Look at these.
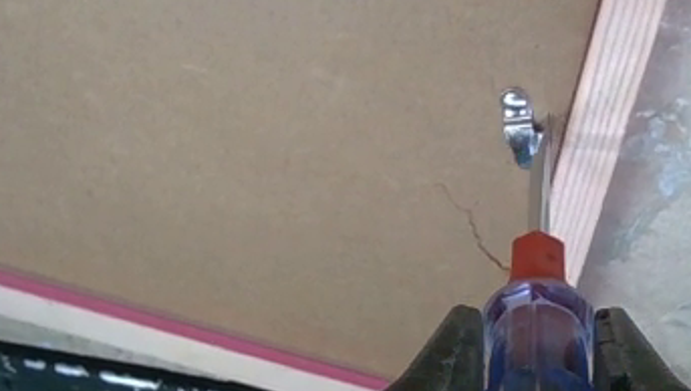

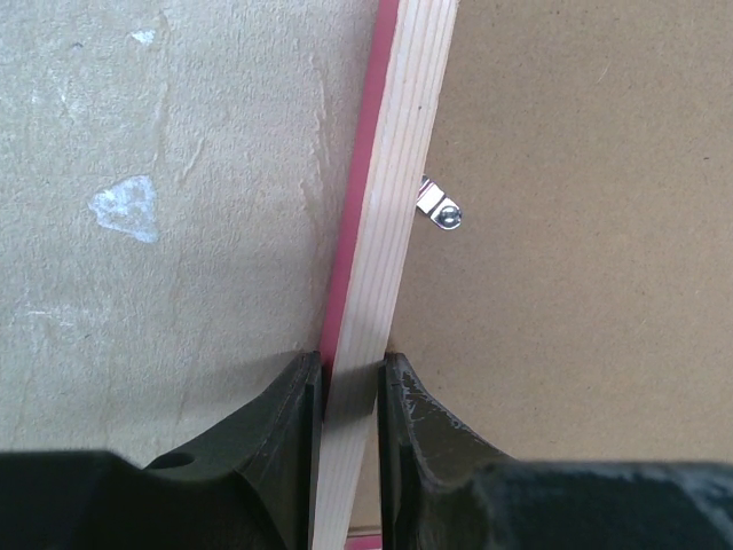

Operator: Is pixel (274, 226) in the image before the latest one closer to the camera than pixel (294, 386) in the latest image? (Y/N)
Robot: N.
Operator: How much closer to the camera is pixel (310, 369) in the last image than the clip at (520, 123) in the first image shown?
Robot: 10.1 cm.
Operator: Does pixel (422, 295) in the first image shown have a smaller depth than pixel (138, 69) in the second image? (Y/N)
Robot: N.
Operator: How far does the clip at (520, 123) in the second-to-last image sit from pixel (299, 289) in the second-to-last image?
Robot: About 9.7 cm.
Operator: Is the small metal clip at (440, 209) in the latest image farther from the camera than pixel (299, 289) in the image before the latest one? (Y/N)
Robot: N.
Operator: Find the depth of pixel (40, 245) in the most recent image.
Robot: About 12.5 cm.
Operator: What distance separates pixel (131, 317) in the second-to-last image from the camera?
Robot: About 31.5 cm.
